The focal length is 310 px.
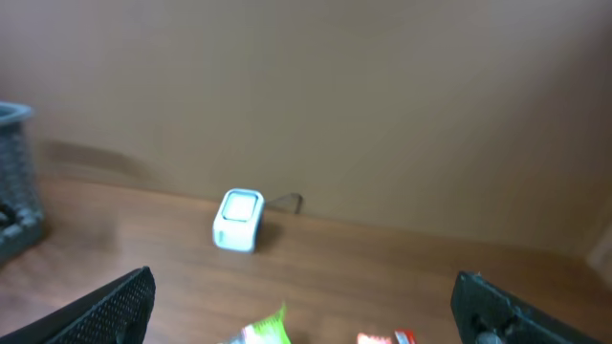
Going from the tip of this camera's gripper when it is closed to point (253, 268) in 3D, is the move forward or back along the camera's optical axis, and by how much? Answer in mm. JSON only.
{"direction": "forward", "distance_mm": 540}

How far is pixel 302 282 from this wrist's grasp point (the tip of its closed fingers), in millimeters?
547

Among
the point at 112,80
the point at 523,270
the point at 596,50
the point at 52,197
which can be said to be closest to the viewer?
the point at 596,50

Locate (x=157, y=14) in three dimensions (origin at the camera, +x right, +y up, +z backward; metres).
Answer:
(-0.310, 0.333, -0.654)

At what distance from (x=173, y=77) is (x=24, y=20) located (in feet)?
1.241

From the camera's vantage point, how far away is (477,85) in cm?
59.8

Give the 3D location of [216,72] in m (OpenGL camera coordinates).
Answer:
(-0.192, 0.220, -0.687)

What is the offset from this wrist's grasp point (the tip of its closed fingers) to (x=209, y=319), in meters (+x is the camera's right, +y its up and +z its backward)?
(-0.159, -0.219, -0.432)

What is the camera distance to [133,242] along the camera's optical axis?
689 mm

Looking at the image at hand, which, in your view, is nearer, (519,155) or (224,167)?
(519,155)

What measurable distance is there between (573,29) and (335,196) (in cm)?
54.9

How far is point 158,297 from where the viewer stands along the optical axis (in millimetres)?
560

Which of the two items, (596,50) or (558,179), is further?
(558,179)

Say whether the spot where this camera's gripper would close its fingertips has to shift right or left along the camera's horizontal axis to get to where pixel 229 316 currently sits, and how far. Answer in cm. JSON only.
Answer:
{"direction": "left", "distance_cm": 12.6}

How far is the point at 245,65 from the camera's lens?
66.7cm

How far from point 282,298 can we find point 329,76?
0.448 m

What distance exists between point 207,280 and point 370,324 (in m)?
0.313

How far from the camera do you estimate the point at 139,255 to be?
65.3 centimetres

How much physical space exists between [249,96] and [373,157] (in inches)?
12.33

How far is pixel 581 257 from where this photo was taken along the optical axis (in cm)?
71.5

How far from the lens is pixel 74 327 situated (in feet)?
0.205

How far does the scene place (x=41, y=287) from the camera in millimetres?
569

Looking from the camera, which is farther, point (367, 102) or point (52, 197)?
point (52, 197)

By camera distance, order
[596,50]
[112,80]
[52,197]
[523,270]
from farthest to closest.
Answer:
[52,197]
[112,80]
[523,270]
[596,50]

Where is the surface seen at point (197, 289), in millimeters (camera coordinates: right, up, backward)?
(-199, -223, -584)

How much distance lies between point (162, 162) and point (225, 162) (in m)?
0.184

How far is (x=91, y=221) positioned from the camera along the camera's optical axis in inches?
29.42
